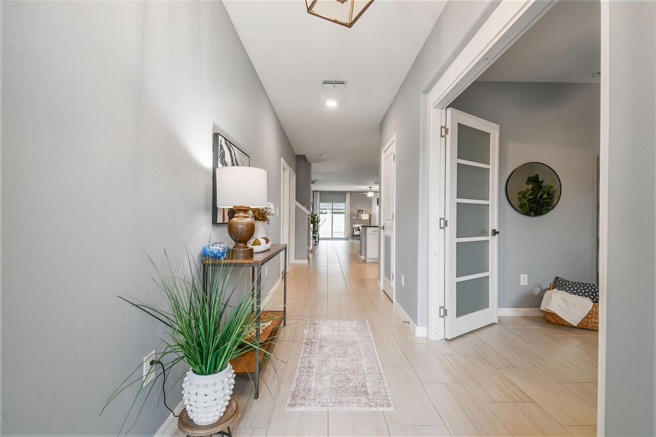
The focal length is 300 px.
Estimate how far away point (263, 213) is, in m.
2.432
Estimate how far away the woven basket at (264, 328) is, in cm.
211.9
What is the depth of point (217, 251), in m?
1.733
